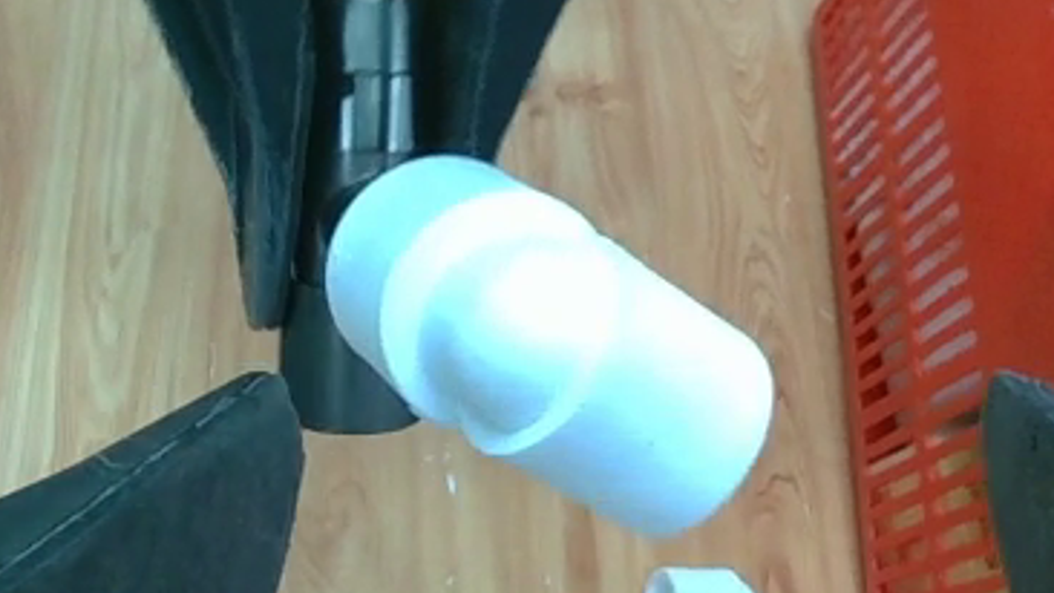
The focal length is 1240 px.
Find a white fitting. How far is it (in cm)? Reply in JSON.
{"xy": [542, 346], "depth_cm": 15.5}
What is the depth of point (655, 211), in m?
0.591
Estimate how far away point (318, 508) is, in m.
0.456
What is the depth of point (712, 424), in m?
0.163
